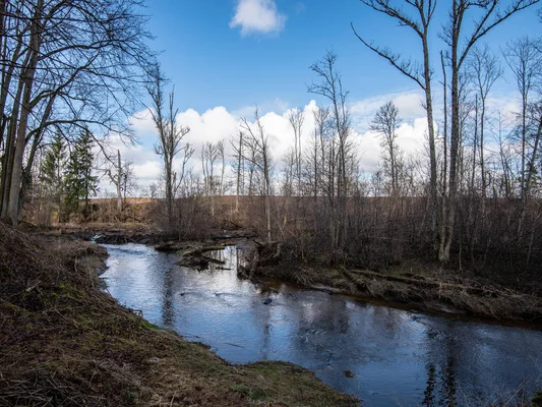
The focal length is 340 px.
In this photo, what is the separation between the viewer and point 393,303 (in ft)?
41.4

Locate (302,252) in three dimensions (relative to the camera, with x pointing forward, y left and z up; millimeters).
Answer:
(17439, -1593, -2521)

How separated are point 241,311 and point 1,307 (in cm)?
723

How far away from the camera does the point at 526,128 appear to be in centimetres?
2081

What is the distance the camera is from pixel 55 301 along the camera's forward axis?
5.41m

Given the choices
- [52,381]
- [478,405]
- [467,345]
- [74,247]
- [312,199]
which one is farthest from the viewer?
[312,199]

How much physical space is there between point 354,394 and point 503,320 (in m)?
7.53

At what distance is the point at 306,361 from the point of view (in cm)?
738

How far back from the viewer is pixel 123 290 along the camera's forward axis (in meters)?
12.9

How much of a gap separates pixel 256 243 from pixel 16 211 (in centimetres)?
1124

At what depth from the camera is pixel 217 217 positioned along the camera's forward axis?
122ft

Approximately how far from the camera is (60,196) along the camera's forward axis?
42091mm

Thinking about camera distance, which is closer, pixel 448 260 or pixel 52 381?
pixel 52 381

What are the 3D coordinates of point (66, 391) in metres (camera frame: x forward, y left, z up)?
(3.11, 1.92, -1.76)

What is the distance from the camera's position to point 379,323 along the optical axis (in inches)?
411

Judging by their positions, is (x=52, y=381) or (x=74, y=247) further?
(x=74, y=247)

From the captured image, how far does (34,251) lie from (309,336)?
6.74 m

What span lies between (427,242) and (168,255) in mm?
15572

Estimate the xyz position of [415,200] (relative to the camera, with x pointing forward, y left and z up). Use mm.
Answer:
(19268, -8010, 138)

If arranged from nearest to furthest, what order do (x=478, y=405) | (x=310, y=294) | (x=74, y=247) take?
(x=478, y=405), (x=310, y=294), (x=74, y=247)

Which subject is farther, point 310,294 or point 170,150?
point 170,150

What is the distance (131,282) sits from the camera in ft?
47.3

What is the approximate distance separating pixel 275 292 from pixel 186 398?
33.6 feet
